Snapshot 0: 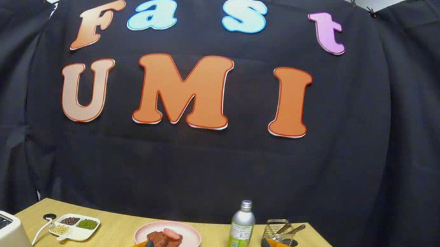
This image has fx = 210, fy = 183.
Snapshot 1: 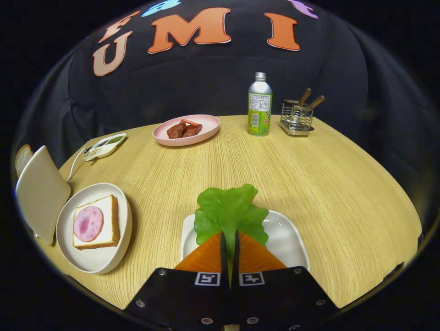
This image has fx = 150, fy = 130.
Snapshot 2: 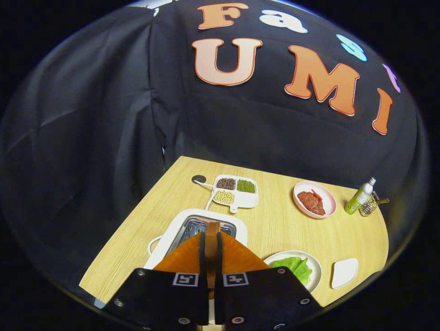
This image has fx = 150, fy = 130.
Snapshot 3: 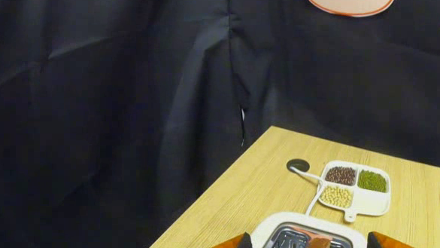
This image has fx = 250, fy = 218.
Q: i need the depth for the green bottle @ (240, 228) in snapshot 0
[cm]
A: 45.8 centimetres
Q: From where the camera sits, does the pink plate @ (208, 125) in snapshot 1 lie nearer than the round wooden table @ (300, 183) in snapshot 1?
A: no
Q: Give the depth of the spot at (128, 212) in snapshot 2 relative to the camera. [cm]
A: 77.2 centimetres
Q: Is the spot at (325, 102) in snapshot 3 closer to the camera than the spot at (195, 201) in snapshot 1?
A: no
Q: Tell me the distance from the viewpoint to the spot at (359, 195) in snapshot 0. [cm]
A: 75.6 centimetres
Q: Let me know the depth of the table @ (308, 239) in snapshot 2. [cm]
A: 34.6 centimetres
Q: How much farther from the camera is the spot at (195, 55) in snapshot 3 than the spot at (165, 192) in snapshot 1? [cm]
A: 54.9 centimetres
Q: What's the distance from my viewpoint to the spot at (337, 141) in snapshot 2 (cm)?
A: 55.6 centimetres
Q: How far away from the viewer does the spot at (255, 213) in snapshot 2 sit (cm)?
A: 44.3 centimetres
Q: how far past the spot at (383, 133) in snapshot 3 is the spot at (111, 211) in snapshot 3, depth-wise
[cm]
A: 11.0 centimetres
